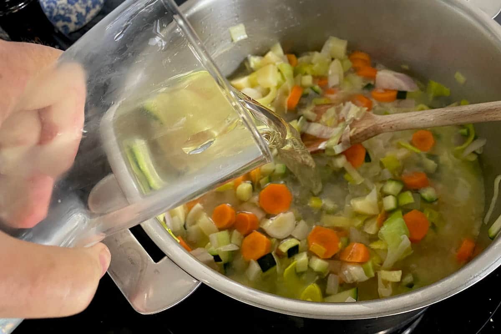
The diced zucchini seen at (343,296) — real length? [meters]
0.022 m

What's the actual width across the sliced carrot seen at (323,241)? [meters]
0.022 m

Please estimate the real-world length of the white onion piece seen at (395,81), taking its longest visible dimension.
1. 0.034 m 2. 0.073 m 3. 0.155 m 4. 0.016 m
1

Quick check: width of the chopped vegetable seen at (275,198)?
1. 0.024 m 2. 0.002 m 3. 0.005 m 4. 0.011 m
1

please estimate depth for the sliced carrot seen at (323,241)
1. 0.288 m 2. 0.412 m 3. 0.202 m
2

